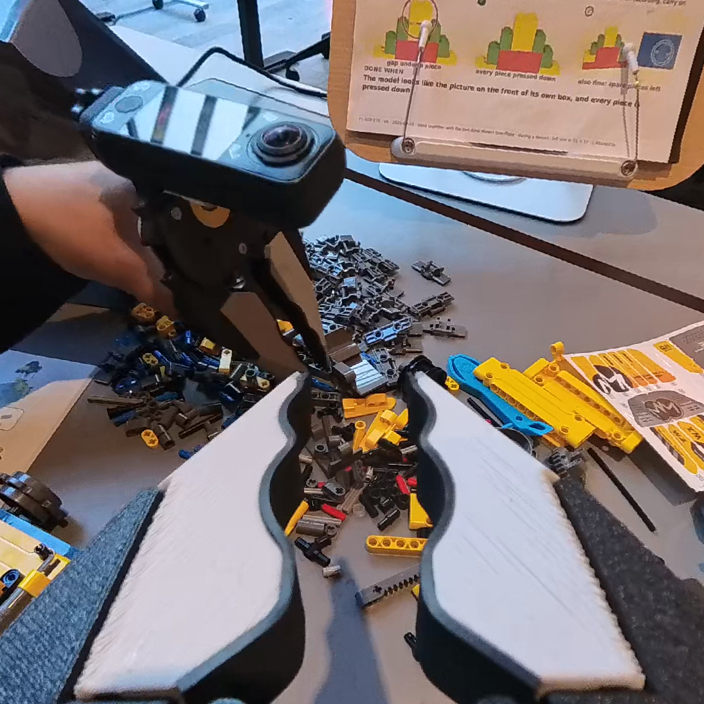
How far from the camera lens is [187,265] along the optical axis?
27.1cm

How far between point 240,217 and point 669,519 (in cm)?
31.0

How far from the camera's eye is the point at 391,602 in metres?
0.265

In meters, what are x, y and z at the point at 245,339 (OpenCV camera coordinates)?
(-0.062, -0.004, 0.309)

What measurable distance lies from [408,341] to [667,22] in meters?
0.333

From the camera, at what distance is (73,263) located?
307 mm

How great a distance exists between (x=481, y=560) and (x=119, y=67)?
1.479 ft

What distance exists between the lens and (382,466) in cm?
32.8

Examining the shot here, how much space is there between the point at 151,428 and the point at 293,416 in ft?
0.859

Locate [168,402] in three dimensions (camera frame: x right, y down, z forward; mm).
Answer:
(-127, 38, 360)

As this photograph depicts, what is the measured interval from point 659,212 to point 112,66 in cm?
52.2

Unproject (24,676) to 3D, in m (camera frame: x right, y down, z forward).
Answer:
(-0.040, 0.040, 0.058)

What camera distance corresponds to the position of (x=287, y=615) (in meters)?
0.067

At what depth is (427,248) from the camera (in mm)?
512

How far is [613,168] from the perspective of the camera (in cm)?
47.0

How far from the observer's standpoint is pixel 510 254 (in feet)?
1.665

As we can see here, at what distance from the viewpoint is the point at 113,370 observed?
386 mm

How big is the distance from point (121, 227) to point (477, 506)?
0.881 ft
